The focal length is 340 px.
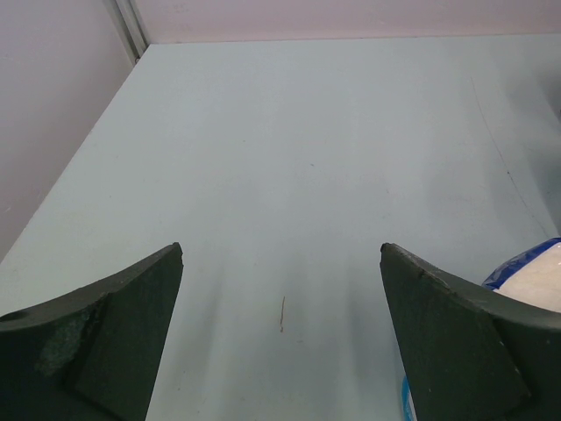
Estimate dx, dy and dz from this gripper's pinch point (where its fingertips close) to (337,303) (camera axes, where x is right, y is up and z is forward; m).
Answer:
(0.040, -0.046, 0.090)

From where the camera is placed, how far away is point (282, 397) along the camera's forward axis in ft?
0.674

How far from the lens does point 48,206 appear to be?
32.0cm

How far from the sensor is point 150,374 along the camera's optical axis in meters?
0.117

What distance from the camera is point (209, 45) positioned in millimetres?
494

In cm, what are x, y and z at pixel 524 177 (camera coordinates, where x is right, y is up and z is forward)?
(21.1, 3.1, 29.6)

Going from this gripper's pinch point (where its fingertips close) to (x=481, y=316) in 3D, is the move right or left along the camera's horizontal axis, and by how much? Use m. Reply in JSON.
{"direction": "right", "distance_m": 0.044}

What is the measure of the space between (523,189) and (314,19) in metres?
0.340

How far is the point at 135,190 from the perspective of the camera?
32.4 cm

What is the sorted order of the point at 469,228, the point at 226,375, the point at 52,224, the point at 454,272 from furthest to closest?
the point at 52,224
the point at 469,228
the point at 454,272
the point at 226,375

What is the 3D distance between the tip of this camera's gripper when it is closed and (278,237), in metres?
0.128

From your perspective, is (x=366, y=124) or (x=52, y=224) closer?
(x=52, y=224)

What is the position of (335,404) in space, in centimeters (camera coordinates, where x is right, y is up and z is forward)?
(3.1, -11.3, 20.1)

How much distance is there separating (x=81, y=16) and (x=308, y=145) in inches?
13.02

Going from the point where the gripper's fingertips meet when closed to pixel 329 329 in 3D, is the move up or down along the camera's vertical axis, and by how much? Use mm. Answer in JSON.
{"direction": "down", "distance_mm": 60}

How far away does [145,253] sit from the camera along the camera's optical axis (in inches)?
10.94

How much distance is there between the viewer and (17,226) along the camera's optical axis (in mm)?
339

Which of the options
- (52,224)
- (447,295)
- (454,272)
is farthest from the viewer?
(52,224)

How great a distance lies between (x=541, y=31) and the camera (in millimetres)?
441

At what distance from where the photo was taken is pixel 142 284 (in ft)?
0.365

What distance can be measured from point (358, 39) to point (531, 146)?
26.6 centimetres

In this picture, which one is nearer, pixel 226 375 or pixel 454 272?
pixel 226 375

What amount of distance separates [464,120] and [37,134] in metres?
0.448

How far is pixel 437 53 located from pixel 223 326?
41.7cm

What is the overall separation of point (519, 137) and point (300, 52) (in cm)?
28.3

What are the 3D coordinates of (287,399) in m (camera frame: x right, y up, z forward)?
(0.003, -0.112, 0.205)

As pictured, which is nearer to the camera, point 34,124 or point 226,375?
point 226,375
